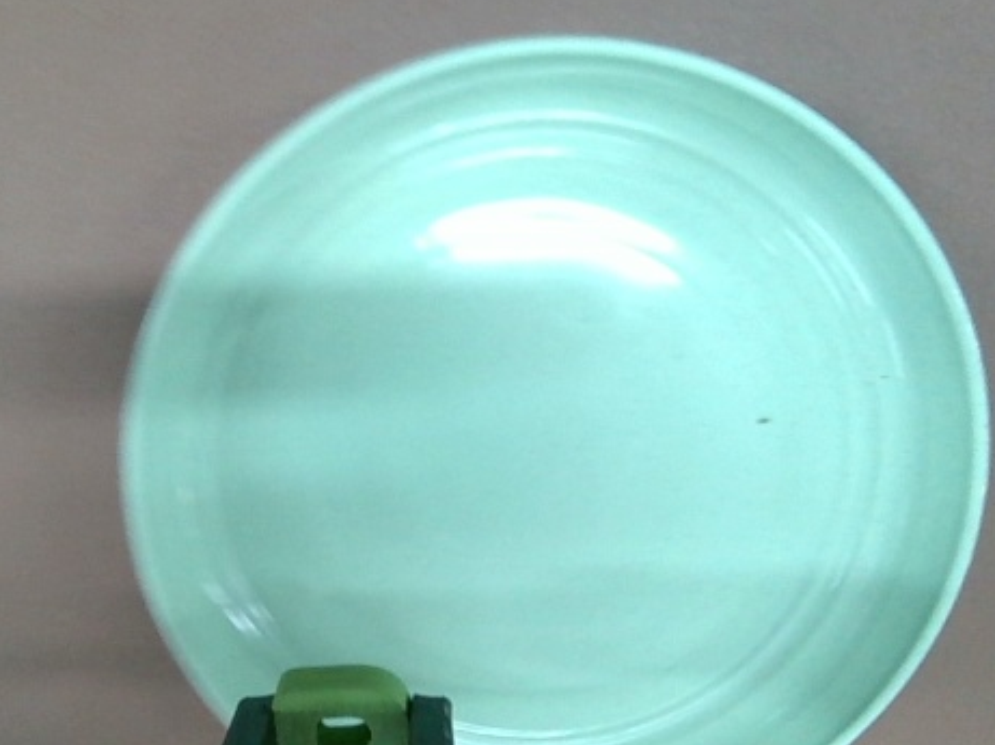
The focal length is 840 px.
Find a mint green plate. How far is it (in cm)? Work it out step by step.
Position in the image: (557, 398)
Edges: (164, 287), (970, 556)
Span in the image = √((970 - 164)² + (556 - 287)²) = 850 px
Real span ≈ 19.3 cm
Distance = focal length · real span / span in the image = 840 · 19.3 / 850 = 19.1 cm
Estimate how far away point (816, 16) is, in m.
0.19
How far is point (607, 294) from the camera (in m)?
0.20
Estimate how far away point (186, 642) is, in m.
0.21
